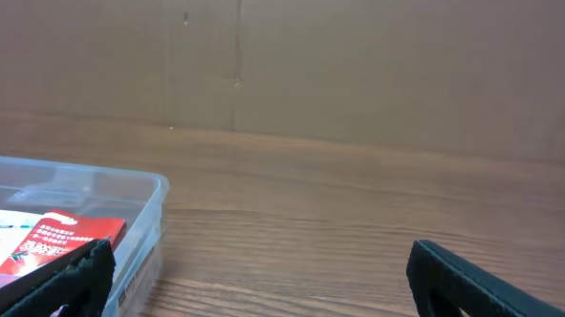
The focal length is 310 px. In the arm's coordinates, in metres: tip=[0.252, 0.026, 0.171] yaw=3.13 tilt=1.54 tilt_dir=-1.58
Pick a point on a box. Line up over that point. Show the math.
Box: pixel (11, 183)
Where the gripper would land: below the picture
Gap right in the picture: about -0.247 m
Gap up in the picture: about 0.192 m
Picture right, in the arm's axes = (cos(yaw), sin(yaw)) = (cos(3.13), sin(3.13)) = (-1.000, 0.012)
Picture up, in the arm's axes = (-sin(yaw), cos(yaw)) = (-0.012, -1.000)
Move = gap right * picture right + gap up * picture up = -0.247 * (-1.000, 0.012) + 0.192 * (-0.012, -1.000) = (0.245, -0.195) m
Target = tip + move = (0.252, 0.026) + (0.245, -0.195) = (0.497, -0.169) m
Length of the move = sqrt(0.245^2 + (-0.195)^2) = 0.313 m
Already lined up (within 0.02 m)? 0.313 >= 0.02, so no
